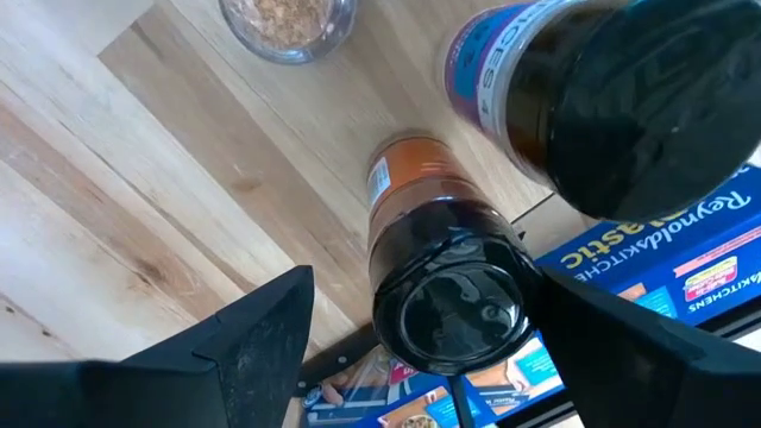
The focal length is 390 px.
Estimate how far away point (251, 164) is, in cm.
22.8
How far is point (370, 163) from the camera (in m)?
0.23
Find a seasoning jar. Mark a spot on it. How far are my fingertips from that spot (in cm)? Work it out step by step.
Where the fingertips would meet: pixel (425, 281), depth ≈ 10.9 cm
Seasoning jar: pixel (289, 30), depth ≈ 10.7 cm
Forward = object depth - fingertip depth = 10.7 - 10.9 = -0.2 cm
Right of the fingertips ≈ -3.8 cm
Down from the fingertips ≈ -7.0 cm
Straight-line distance = √(forward² + right² + down²) = √((-0.2)² + (-3.8)² + (-7.0)²) = 8.0 cm
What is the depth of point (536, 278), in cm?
9.8
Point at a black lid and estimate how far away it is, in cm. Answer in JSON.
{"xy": [654, 132], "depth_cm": 7.1}
